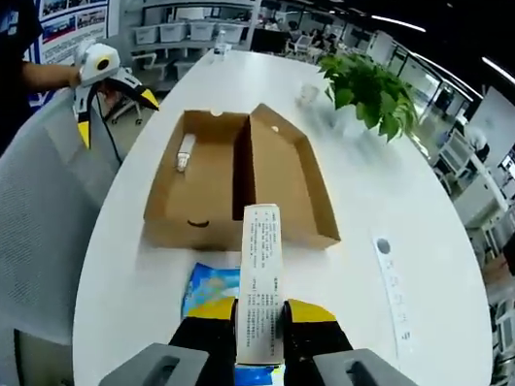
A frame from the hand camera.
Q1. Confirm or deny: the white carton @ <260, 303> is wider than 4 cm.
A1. no

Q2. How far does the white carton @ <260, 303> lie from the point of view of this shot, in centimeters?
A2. about 10.8 cm

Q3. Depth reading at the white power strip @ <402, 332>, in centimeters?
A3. about 27.9 cm

